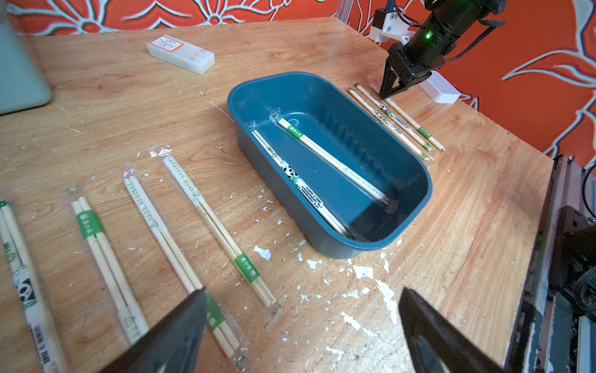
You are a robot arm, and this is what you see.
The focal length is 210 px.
Of the pair point [387, 280] and point [543, 129], the one farther out is point [543, 129].
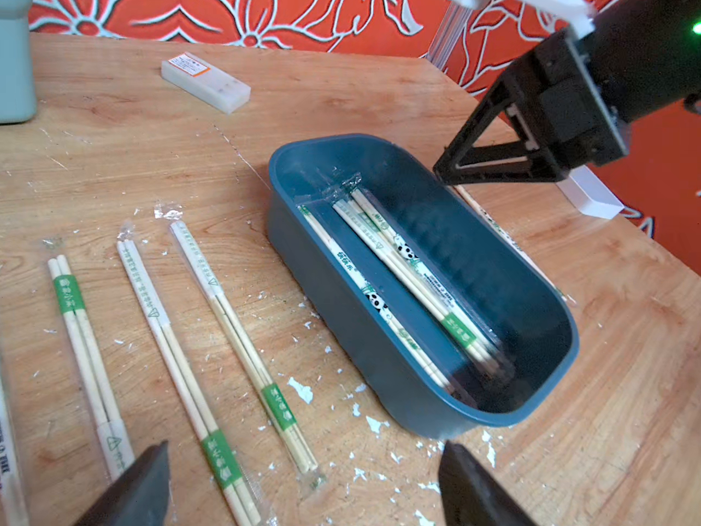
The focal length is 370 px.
Of the pair point [99, 126] and point [201, 372], the one farther out is point [99, 126].
